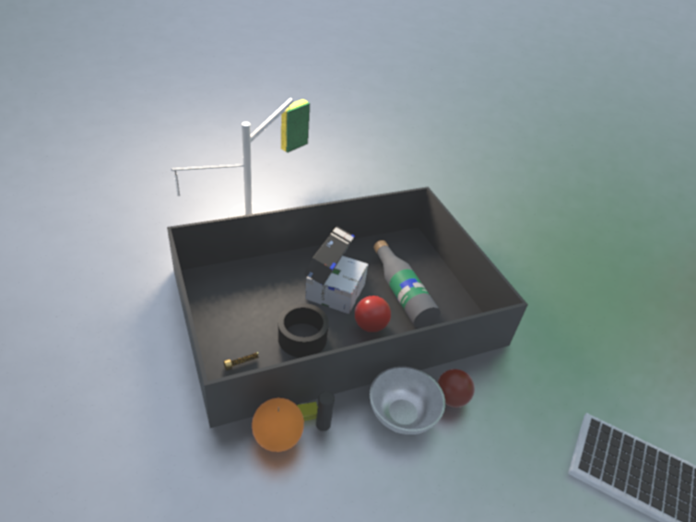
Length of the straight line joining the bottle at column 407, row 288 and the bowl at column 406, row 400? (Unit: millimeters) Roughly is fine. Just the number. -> 239
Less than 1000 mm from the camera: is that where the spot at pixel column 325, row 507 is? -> Yes.
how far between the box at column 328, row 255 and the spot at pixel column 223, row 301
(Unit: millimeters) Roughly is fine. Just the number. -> 242
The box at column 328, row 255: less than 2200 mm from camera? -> Yes.
